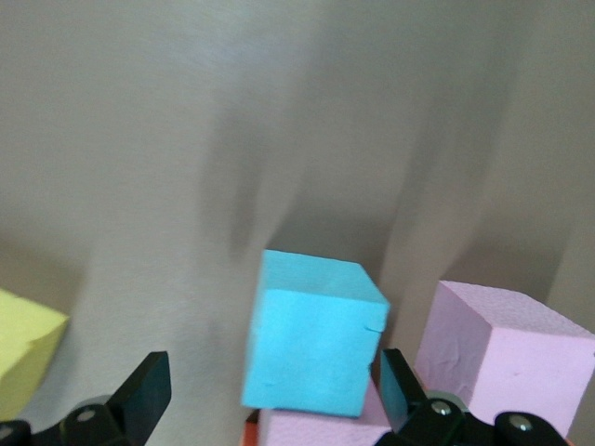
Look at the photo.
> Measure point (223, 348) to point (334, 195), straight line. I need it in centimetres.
It's about 11.7 centimetres.
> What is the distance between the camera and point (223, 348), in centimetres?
22.5 centimetres from the camera.
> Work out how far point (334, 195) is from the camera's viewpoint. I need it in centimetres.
Approximately 20.9 centimetres.
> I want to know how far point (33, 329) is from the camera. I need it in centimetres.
Point (33, 329) sits about 19.0 centimetres away.
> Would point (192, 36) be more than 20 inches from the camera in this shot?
no
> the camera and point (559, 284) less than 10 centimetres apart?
no
